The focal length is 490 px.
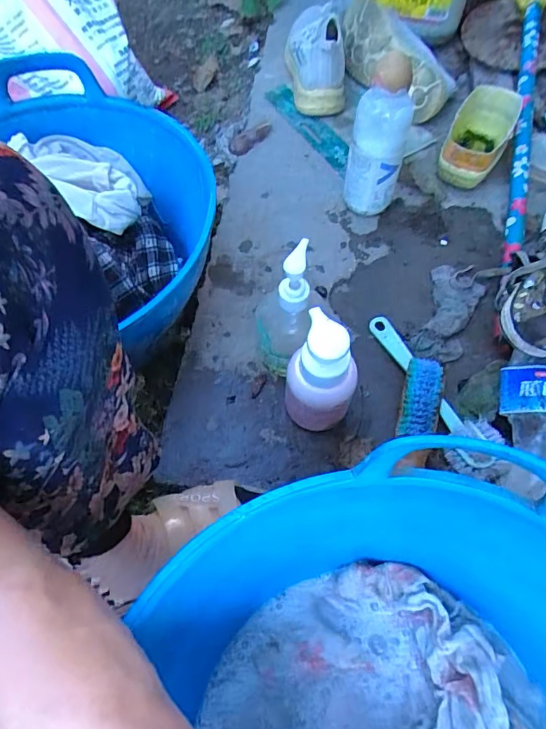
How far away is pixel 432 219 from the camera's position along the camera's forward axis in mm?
673

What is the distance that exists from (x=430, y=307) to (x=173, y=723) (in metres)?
0.499

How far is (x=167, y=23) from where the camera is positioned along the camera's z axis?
103.9cm

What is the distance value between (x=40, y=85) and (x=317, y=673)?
32.20 inches

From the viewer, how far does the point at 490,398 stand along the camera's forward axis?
1.753 feet

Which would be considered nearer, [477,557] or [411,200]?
[477,557]

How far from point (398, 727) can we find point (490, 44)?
36.93 inches

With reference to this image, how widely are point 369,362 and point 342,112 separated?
43.6cm

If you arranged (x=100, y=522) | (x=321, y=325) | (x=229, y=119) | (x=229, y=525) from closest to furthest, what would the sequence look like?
(x=229, y=525) → (x=100, y=522) → (x=321, y=325) → (x=229, y=119)

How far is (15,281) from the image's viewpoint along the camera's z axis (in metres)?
0.204

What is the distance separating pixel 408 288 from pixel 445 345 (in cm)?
9.0

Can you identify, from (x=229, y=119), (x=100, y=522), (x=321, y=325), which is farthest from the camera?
(x=229, y=119)

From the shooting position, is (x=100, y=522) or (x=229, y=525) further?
(x=100, y=522)

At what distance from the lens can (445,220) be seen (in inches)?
26.55

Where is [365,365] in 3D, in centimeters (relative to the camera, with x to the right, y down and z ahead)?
(10.8, 0.1, 57.5)

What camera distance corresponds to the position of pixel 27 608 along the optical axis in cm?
21.2

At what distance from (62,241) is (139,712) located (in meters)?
0.230

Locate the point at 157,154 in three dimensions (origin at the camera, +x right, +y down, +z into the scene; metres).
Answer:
(-0.150, -0.272, 0.636)

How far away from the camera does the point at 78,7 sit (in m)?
0.743

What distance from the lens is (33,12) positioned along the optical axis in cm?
72.3

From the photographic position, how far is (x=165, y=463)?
0.519 metres

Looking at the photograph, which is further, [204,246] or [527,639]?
[204,246]

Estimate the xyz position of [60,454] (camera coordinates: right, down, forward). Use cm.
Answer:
(-11.7, 5.0, 26.9)
